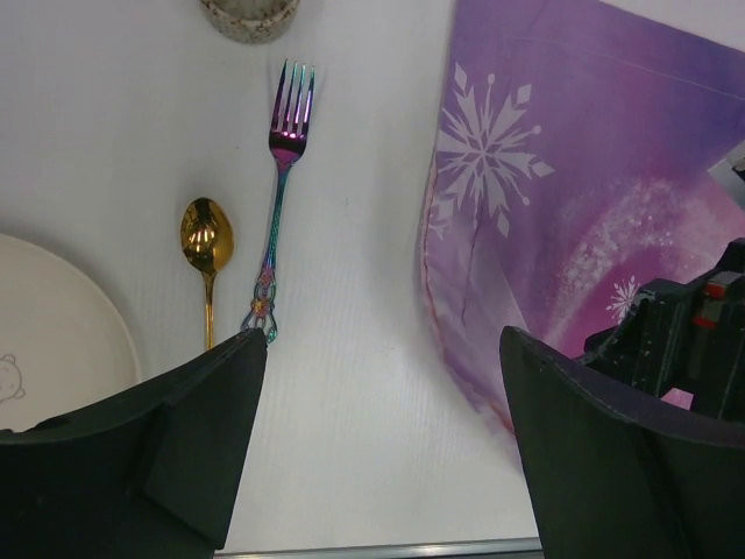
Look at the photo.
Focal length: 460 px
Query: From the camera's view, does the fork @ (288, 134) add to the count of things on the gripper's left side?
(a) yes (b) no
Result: a
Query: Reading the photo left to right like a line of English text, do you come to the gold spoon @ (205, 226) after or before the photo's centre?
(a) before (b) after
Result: a
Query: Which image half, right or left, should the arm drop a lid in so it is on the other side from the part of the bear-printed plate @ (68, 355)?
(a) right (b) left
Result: a
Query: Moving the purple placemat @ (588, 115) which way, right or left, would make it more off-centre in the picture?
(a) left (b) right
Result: b
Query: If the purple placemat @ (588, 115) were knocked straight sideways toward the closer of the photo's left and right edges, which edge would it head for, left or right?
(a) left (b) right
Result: b
